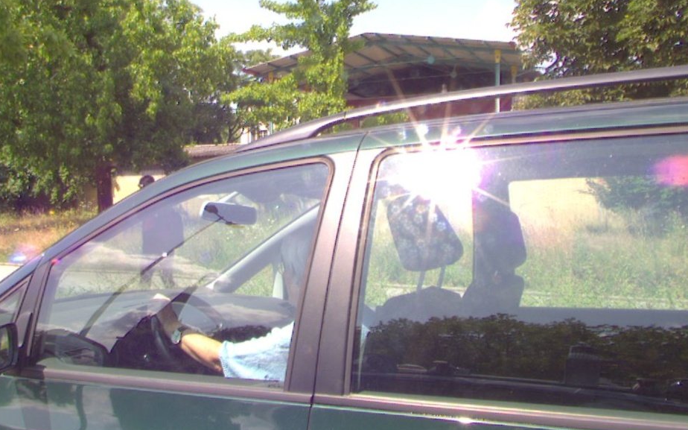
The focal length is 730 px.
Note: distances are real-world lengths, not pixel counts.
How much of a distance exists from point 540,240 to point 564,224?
0.40 ft

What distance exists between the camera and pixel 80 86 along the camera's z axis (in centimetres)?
1846

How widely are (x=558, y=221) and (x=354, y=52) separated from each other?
50.9 feet

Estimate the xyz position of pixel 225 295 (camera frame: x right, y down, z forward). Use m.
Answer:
(-0.58, 0.37, 3.49)

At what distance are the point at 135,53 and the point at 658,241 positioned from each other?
62.4 feet

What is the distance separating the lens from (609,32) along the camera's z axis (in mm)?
14343

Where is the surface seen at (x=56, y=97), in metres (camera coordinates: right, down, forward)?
(-7.81, -3.06, 19.03)

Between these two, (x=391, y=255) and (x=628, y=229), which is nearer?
(x=628, y=229)

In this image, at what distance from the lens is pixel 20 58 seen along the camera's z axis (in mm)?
8037

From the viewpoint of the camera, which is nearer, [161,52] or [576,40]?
[576,40]

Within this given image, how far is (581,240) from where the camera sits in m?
1.44

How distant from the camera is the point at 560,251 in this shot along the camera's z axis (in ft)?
4.85

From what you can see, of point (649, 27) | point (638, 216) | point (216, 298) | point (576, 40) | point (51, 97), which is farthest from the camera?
point (51, 97)

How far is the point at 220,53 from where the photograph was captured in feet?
57.0

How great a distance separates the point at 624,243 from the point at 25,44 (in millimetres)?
8058

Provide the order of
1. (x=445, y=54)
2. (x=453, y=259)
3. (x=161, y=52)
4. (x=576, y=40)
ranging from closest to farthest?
(x=453, y=259) < (x=576, y=40) < (x=161, y=52) < (x=445, y=54)

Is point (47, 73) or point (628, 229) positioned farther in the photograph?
point (47, 73)

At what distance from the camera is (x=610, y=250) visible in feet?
4.61

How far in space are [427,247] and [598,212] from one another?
0.38m

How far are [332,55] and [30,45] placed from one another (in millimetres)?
9256

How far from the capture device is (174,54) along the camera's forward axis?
16.6 meters

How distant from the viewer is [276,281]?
3418mm

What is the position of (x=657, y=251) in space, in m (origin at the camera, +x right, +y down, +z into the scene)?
(0.55, 0.06, 1.39)
